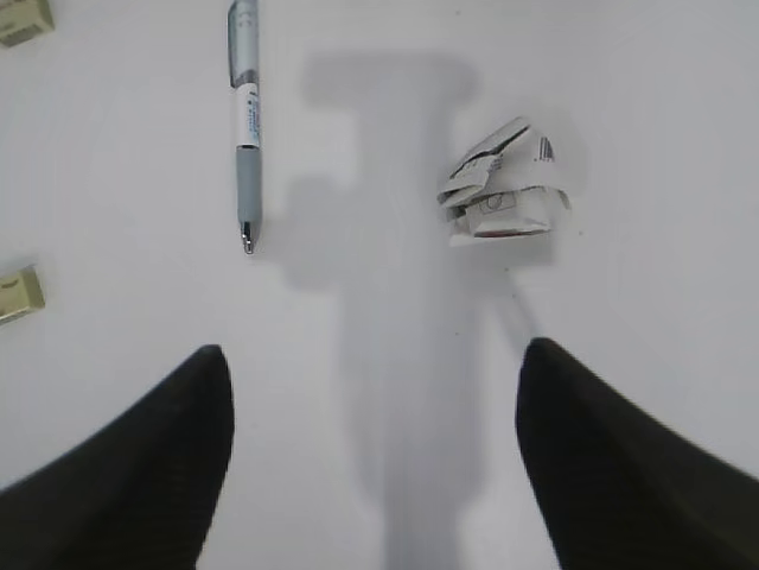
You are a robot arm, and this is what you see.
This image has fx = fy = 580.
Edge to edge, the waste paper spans 55 mm.
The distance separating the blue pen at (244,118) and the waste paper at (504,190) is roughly 133 mm.
